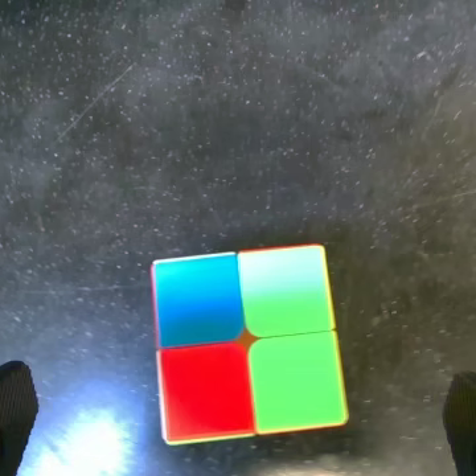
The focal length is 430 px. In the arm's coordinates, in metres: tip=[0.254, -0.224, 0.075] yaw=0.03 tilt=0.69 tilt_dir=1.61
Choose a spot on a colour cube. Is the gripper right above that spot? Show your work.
Colour cube: at (246, 341)
Spot straight below the gripper: (242, 367)
Gap right in the picture ≈ 0.000 m
Gap up in the picture ≈ 0.007 m
Picture right, in the arm's axes = (cos(yaw), sin(yaw)) = (cos(0.03), sin(0.03)) = (1.000, 0.030)
Picture up, in the arm's axes = (-sin(yaw), cos(yaw)) = (-0.030, 1.000)
Move = gap right × picture right + gap up × picture up = 0.000 × (1.000, 0.030) + 0.007 × (-0.030, 1.000) = (0.000, 0.007) m
Goal = tip + move = (0.254, -0.224) + (0.000, 0.007) = (0.254, -0.217) m
Distance to move = √(0.000² + 0.007²) = 0.007 m
Lined up (within 0.02 m)? 0.007 < 0.02, so yes
